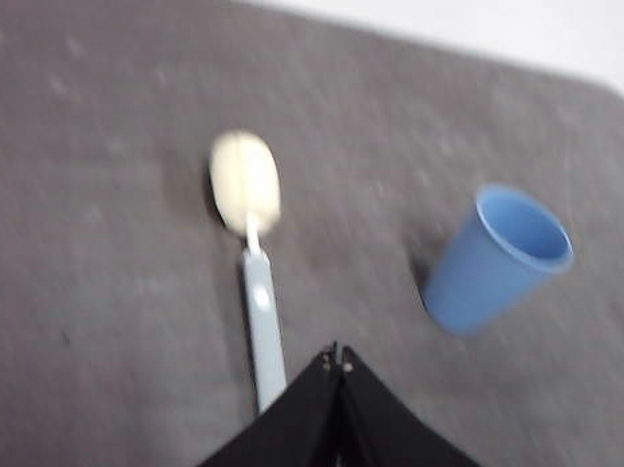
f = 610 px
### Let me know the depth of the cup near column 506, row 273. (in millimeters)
Approximately 435 mm

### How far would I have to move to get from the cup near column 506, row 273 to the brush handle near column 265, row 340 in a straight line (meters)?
Approximately 0.177 m

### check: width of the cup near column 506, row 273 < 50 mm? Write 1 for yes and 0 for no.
0

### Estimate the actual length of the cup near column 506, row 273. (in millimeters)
Approximately 124 mm

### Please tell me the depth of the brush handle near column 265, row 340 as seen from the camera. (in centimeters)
Approximately 39.9 cm

